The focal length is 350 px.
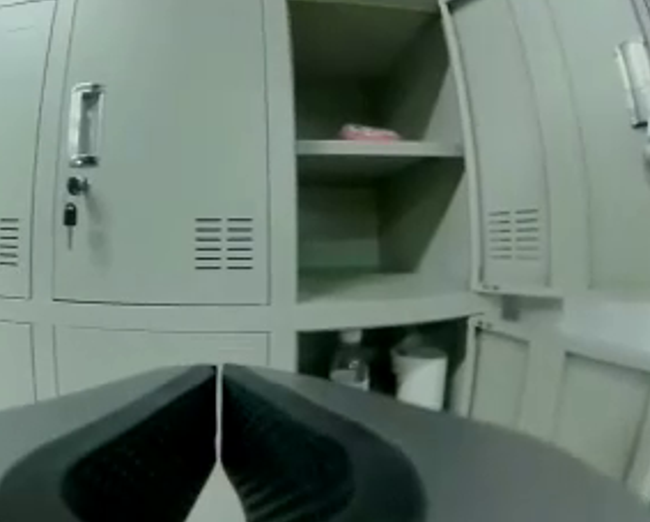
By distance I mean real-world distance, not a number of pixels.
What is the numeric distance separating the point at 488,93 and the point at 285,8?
11.73 inches

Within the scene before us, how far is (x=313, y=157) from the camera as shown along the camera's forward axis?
48.8cm

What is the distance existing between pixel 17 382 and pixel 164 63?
456 millimetres

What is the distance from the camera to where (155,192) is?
35.7 cm

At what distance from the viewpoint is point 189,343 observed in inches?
15.07

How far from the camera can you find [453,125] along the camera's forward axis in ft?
1.809

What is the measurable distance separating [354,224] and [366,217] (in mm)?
34

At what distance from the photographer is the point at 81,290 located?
34.2 cm

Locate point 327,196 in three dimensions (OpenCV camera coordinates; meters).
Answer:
(0.008, -0.153, 0.841)

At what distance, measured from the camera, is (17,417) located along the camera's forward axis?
0.053 metres

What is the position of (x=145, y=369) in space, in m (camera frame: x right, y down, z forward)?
(-0.201, 0.135, 0.370)

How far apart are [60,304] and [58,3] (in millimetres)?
415

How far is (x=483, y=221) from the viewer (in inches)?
19.01

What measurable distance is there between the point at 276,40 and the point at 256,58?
3.9 cm

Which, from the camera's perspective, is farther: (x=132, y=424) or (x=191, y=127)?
(x=191, y=127)

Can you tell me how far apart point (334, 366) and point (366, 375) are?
5.0 cm

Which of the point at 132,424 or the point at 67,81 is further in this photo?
the point at 67,81

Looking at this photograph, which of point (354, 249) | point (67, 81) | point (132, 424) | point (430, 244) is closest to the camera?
point (132, 424)

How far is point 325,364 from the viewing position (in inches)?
22.58

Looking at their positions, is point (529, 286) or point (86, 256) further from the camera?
point (529, 286)

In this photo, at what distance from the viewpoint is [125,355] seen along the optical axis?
36.2cm

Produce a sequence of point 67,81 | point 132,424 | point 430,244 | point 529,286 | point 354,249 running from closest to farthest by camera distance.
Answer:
1. point 132,424
2. point 67,81
3. point 529,286
4. point 430,244
5. point 354,249

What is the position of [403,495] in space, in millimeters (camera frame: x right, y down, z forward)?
(14, 38, 55)
